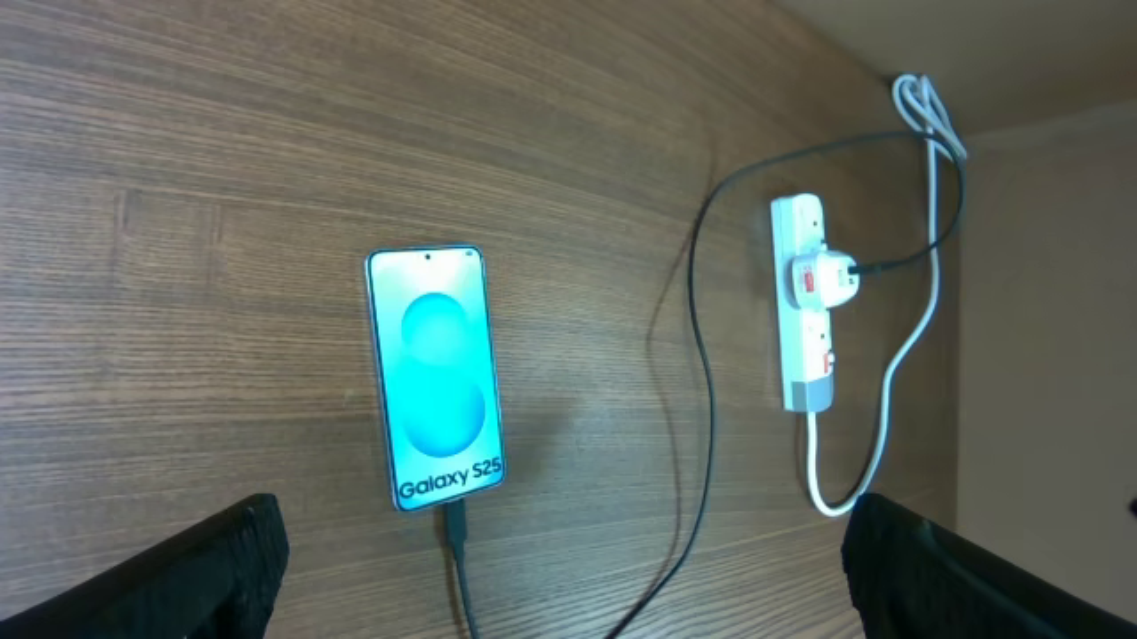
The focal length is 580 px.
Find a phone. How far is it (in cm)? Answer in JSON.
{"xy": [429, 295], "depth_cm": 32.9}
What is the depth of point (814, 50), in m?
0.603
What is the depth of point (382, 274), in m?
0.314
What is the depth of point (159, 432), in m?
0.258
